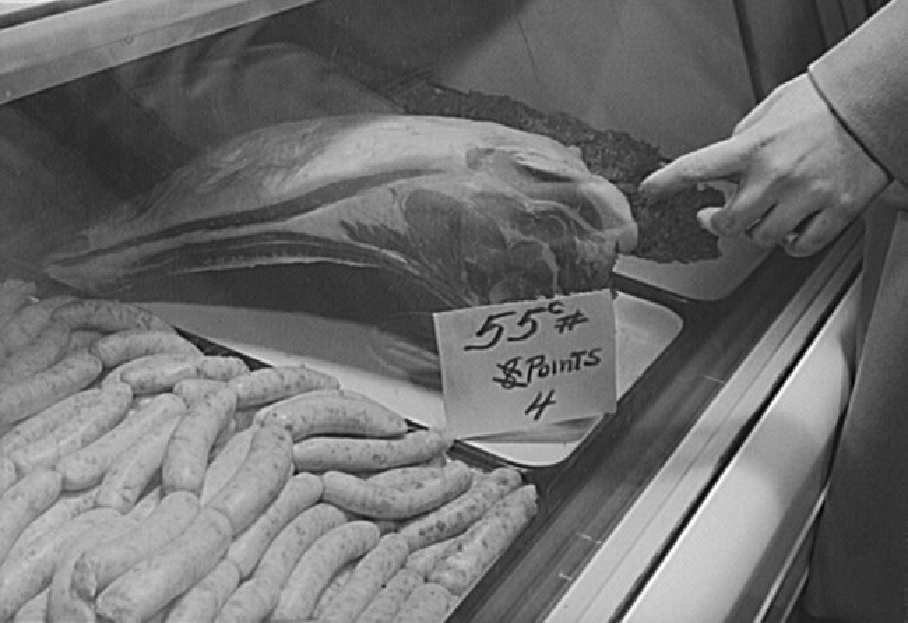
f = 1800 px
range to the price tag holder at (x=527, y=363): 1.30 metres.
estimated width of the sausage at (x=368, y=451): 0.02 metres.
3D dist the price tag holder at (x=527, y=363) to the sausage at (x=368, y=451): 0.15 metres.
length (the roast of meat at (x=373, y=211)): 0.43 metres.
the sausage at (x=368, y=451) depth from viewpoint: 1.23 metres.
the price tag holder at (x=527, y=363) size along longest axis: 0.13 metres.
